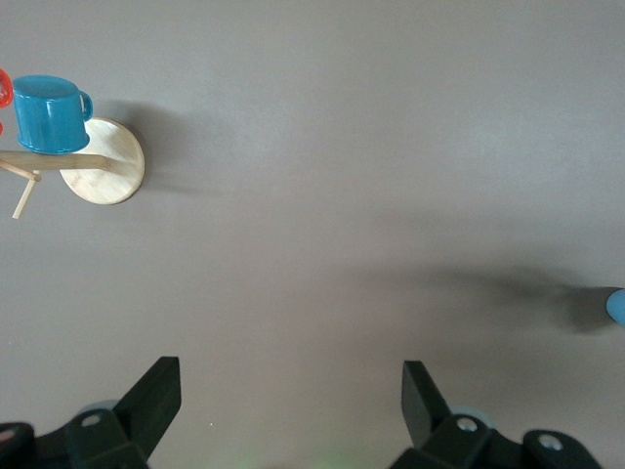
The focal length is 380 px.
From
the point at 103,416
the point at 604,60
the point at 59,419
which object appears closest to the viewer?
the point at 103,416

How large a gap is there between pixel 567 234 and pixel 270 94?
51.8 cm

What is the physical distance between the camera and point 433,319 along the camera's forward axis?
63.4 cm

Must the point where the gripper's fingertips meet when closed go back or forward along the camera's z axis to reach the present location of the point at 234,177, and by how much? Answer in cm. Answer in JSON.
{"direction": "forward", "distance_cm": 42.7}

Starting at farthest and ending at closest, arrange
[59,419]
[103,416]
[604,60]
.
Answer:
1. [59,419]
2. [604,60]
3. [103,416]

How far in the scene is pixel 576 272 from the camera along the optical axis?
61.6cm

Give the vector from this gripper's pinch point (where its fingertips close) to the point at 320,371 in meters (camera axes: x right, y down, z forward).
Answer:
(0.019, 0.168, 0.490)

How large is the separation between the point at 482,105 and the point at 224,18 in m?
0.405

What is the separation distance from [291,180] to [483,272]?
1.136 feet

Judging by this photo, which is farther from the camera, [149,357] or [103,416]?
[149,357]

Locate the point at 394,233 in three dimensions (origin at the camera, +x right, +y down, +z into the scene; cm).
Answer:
(12.6, -0.9, 60.7)

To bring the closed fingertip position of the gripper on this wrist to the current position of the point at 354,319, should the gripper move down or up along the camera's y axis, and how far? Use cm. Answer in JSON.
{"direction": "down", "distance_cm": 7.4}

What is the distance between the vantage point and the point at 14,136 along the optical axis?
0.579m

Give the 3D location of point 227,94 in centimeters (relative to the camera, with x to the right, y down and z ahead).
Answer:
(-13.3, -21.7, 56.8)

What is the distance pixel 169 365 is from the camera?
0.471 ft

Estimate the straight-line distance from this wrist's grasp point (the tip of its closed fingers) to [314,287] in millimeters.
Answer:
461

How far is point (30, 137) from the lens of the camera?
1.425 feet

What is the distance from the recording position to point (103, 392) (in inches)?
26.21

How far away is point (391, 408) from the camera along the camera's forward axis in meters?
0.667

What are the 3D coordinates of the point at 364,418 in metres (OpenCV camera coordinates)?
(0.088, 0.321, 0.671)

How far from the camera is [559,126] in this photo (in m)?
0.572

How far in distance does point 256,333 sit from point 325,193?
0.263 metres

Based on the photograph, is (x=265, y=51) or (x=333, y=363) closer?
(x=265, y=51)

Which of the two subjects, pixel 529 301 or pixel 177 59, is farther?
pixel 529 301

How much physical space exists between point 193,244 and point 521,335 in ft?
1.869

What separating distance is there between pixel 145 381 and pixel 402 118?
534 mm

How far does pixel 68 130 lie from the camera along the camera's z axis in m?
0.451
